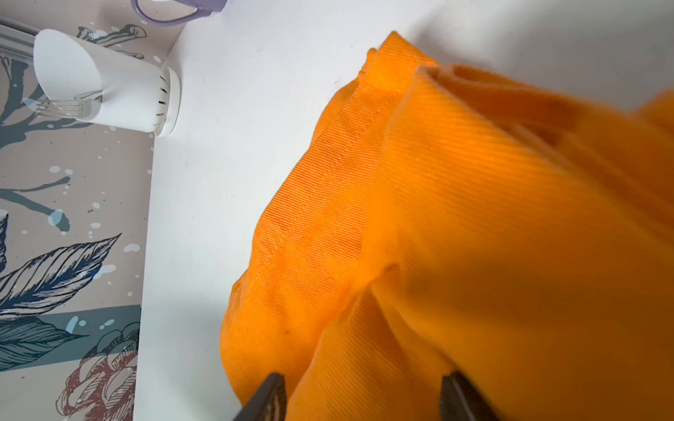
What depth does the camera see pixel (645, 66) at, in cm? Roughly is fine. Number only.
10
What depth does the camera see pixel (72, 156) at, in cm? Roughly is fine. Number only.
65
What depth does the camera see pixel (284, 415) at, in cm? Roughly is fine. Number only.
10
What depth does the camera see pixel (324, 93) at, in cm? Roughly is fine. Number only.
24
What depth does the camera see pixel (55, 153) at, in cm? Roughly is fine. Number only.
64
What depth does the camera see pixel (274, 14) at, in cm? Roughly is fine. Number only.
32
